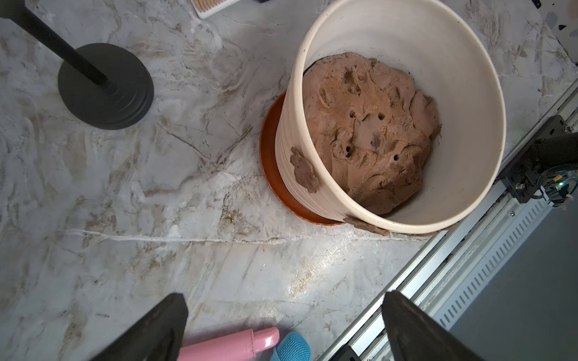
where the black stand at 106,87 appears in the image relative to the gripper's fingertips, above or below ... Above.
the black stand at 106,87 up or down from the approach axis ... Up.
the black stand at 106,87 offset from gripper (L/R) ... 24.4 cm to the left.
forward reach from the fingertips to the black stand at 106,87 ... 24.3 cm.
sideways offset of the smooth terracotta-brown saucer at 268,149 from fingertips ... 2.5 cm to the left.
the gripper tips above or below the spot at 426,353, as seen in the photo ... Above.
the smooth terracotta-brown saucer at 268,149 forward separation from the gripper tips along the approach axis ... 23.3 cm.
